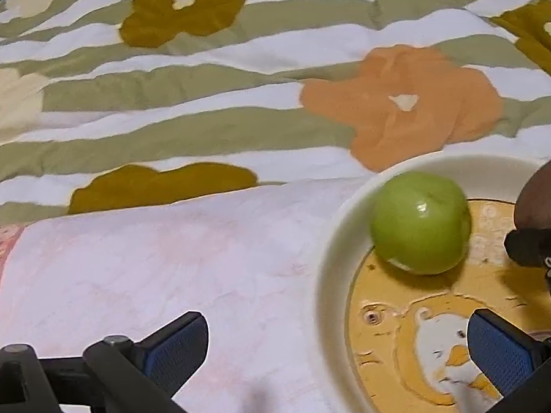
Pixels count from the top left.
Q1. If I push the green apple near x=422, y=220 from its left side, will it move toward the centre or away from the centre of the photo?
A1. Away from the centre.

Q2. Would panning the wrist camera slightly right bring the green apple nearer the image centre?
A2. Yes.

